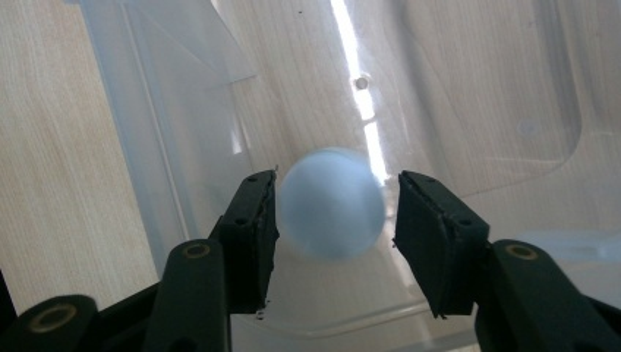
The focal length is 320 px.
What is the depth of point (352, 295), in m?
0.176
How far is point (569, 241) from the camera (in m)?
0.173
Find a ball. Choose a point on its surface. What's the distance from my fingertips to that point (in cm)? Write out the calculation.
Where the fingertips would meet: at (335, 194), depth: about 11.2 cm
Ball: at (331, 203), depth: about 16.5 cm
Forward = object depth - fingertip depth = 16.5 - 11.2 = 5.3 cm
Right of the fingertips: about 0.2 cm
Down from the fingertips: about 0.8 cm
Total distance = sqrt(forward^2 + right^2 + down^2) = sqrt(5.3^2 + 0.2^2 + 0.8^2) = 5.4 cm
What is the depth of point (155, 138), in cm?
17.1
